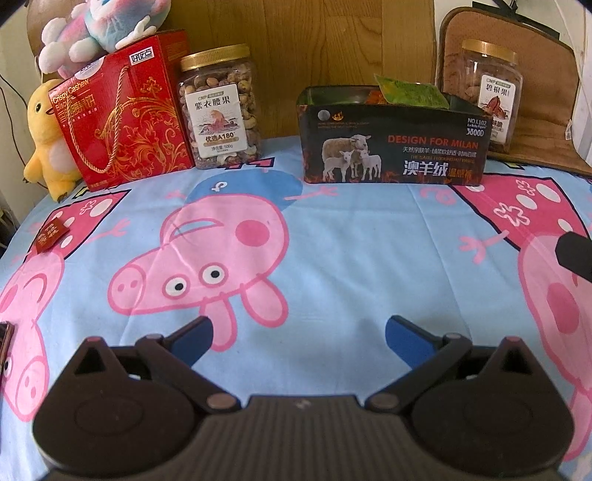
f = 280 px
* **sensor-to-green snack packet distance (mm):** 251
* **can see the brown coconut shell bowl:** 0.
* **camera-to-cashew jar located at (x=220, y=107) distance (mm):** 280
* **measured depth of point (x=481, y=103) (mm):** 285
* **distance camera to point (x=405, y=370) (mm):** 139
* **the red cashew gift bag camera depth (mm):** 267
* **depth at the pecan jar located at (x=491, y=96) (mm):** 272
